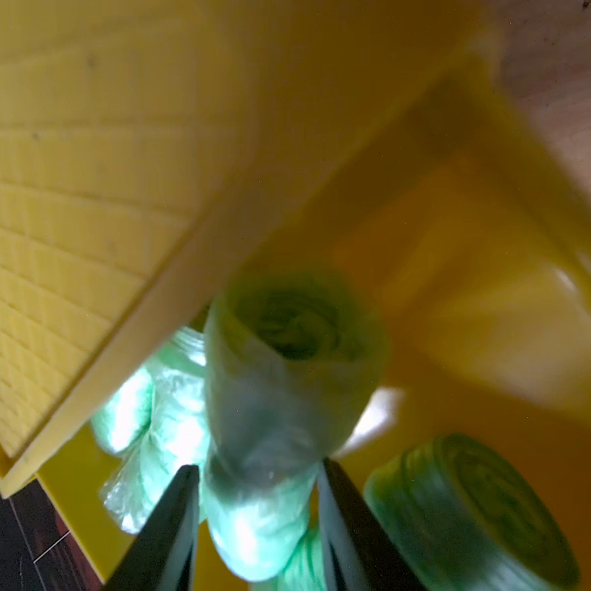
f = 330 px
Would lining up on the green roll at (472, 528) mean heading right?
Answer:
Yes.
